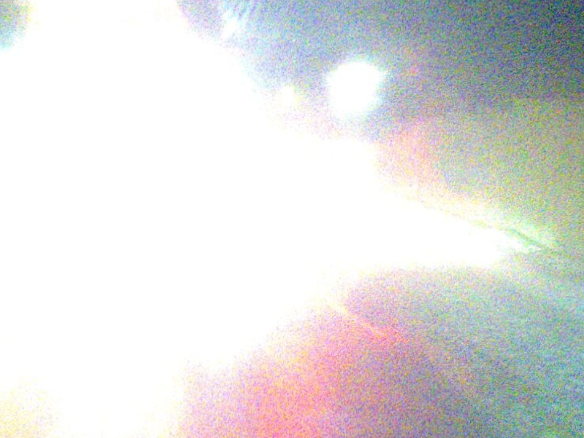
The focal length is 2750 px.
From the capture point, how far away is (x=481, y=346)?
2112cm

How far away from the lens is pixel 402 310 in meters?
25.7

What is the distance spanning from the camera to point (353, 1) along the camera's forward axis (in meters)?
69.6

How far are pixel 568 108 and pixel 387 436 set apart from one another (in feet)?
75.7

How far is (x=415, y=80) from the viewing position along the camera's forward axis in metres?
69.7

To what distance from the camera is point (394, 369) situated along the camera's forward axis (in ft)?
62.9

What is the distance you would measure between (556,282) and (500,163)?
704 inches

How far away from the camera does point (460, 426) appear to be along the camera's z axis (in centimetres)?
1603

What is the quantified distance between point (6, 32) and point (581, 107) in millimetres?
35293

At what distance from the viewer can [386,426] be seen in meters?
15.7

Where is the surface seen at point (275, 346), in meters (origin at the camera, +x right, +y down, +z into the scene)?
(-0.15, 1.18, 25.55)

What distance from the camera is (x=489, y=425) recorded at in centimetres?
1581

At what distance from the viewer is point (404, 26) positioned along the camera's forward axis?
69805 millimetres

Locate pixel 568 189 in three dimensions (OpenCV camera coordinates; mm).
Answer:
(3838, -404, 38205)

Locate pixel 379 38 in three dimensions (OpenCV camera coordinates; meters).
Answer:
(2.23, -4.56, 69.72)

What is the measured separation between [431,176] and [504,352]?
49680mm
